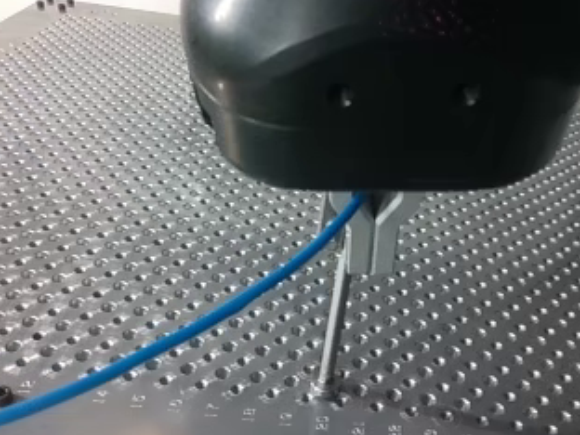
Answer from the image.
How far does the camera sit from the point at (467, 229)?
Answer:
46.6 centimetres
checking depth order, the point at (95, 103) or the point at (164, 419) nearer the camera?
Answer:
The point at (164, 419)
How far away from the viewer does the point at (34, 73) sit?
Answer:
64.1 centimetres
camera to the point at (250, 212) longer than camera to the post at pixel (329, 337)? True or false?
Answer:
True
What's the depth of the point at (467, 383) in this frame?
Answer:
33.2 centimetres
